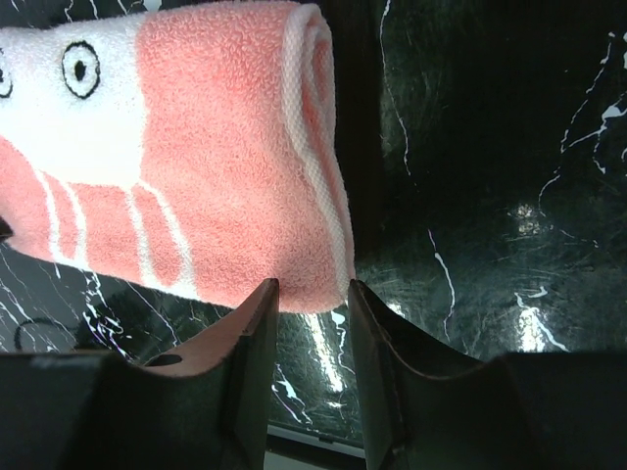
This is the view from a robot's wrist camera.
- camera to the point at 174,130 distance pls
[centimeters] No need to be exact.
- About 13 cm from the camera.
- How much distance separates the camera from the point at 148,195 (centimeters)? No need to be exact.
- Approximately 16 cm.
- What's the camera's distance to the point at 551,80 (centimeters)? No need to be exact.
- Roughly 10 cm from the viewpoint.
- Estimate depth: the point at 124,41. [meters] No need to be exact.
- About 0.12 m from the camera.
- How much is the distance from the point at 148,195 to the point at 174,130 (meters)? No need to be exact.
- 0.04 m or so.
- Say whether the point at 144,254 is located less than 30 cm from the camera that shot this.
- Yes
